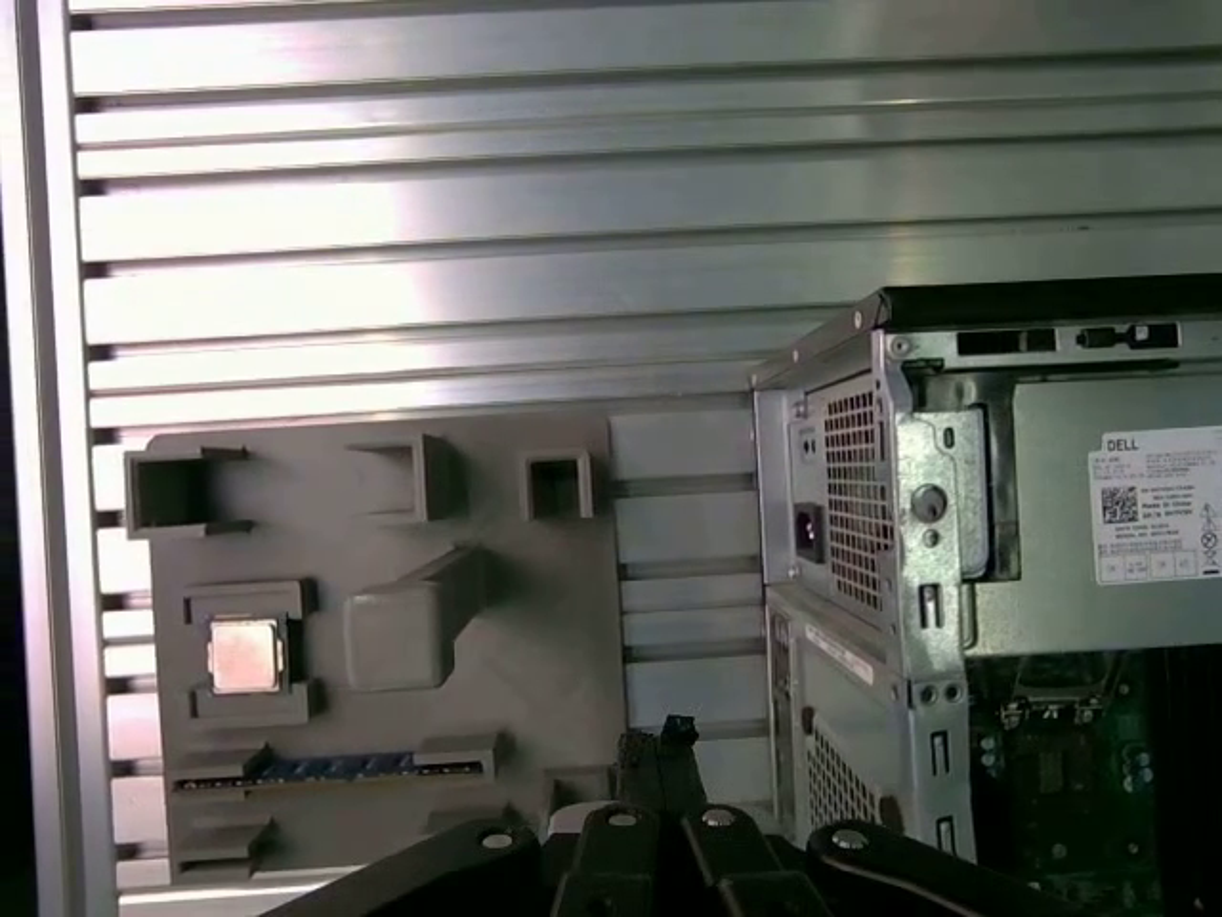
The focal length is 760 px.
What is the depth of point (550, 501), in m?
0.348
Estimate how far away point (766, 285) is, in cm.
36.8
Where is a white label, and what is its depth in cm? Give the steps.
Pixel: (1152, 505)
Endpoints: (1153, 431), (1162, 582)
Apparent size = √((1162 − 1153)² + (582 − 431)²) = 151 px
True size ≈ 4.2 cm
Distance = focal length × true size ÷ apparent size = 760 × 4.2 ÷ 151 = 21.1 cm
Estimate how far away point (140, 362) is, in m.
0.363
